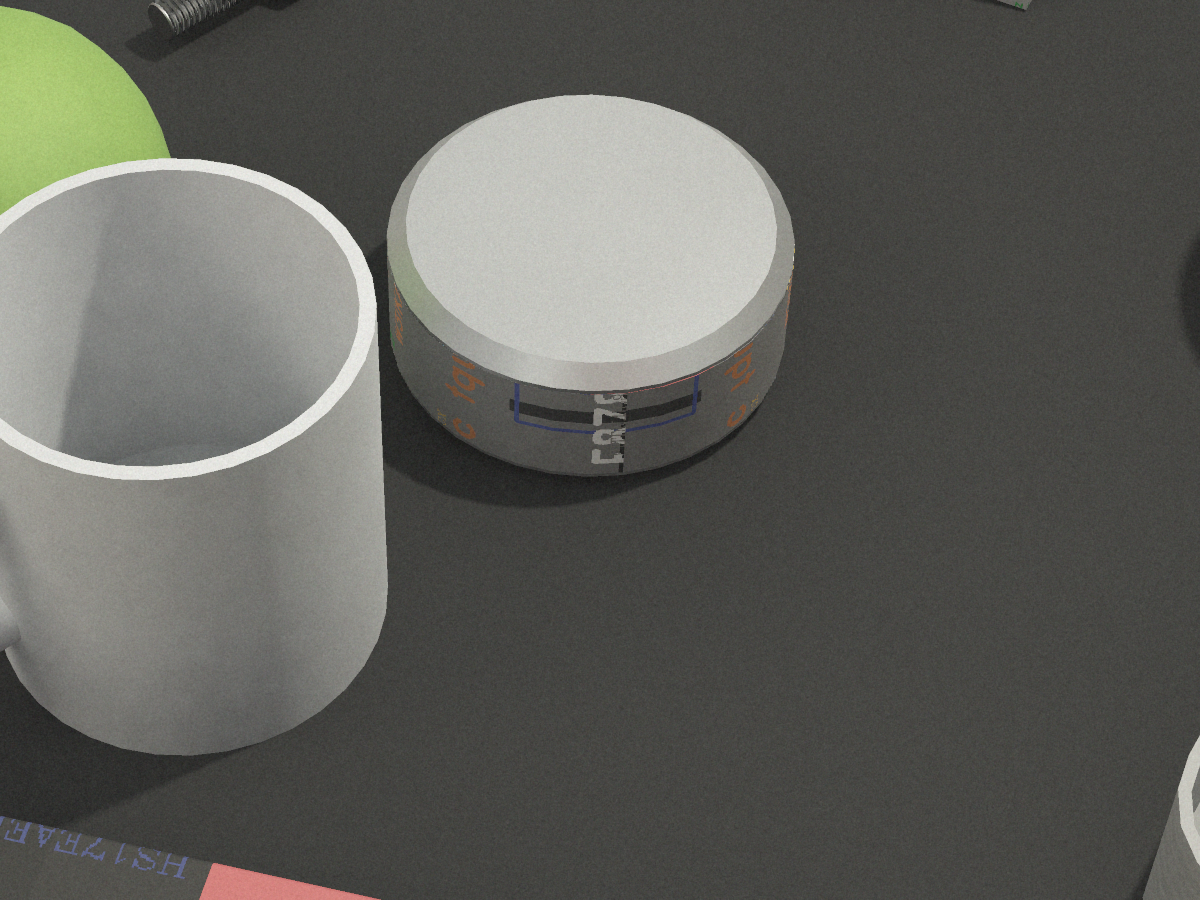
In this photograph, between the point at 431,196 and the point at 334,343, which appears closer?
the point at 334,343

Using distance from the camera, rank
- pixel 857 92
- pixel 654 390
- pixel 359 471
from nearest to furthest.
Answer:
pixel 359 471 < pixel 654 390 < pixel 857 92

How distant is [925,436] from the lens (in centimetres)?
62.9

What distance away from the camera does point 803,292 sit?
65.5cm

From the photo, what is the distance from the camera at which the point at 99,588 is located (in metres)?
0.534

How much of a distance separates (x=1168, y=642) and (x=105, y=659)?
21.0cm

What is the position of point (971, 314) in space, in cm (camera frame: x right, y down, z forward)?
(8.1, -3.0, 65.2)

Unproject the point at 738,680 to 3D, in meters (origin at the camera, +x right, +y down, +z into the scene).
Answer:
(0.027, 0.045, 0.588)

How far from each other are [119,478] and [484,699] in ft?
0.345

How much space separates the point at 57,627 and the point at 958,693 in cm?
17.6

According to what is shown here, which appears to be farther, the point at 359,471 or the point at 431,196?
the point at 431,196

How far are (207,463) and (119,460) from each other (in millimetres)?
108

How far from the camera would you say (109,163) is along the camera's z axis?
23.10 inches

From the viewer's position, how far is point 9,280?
55.3 centimetres

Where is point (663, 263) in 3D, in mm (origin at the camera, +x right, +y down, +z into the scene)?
(13, -38, 611)

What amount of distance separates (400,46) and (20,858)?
0.838 ft

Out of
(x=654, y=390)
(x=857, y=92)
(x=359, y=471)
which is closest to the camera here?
(x=359, y=471)

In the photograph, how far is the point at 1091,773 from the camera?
1.891 ft

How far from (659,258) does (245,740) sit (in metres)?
0.131

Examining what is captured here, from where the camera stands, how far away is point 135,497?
0.512 metres

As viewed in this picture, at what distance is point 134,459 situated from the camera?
0.614 metres

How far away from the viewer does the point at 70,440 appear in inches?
23.59
